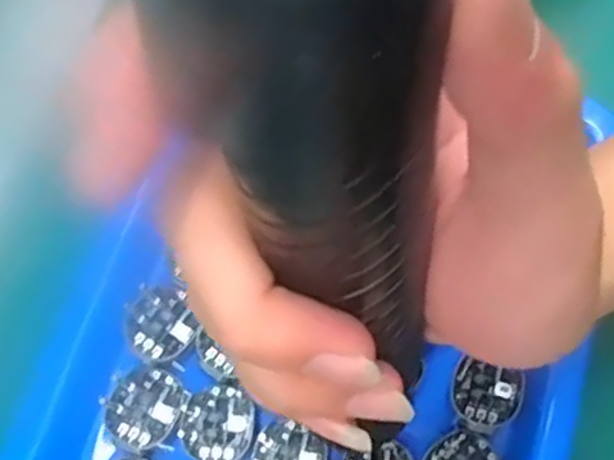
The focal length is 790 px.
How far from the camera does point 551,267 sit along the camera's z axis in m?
0.143

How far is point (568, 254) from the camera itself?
142mm

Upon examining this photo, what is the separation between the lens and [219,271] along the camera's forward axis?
149 millimetres

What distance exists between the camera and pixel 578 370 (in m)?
0.259
